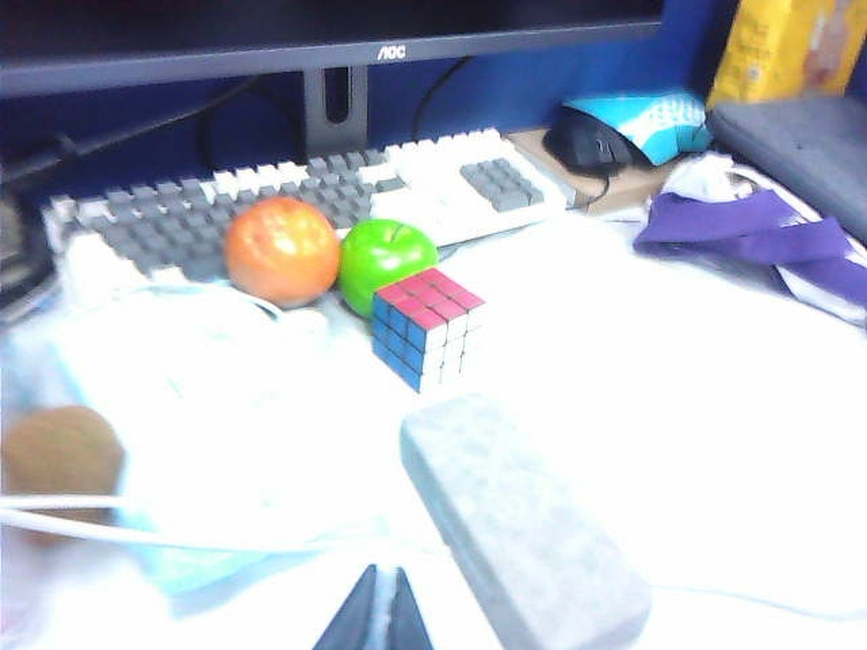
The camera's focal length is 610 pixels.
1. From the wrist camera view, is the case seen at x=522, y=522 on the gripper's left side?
no
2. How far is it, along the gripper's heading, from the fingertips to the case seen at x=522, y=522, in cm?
15.9cm
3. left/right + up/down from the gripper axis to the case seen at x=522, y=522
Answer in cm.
right 4.6cm and down 15.6cm
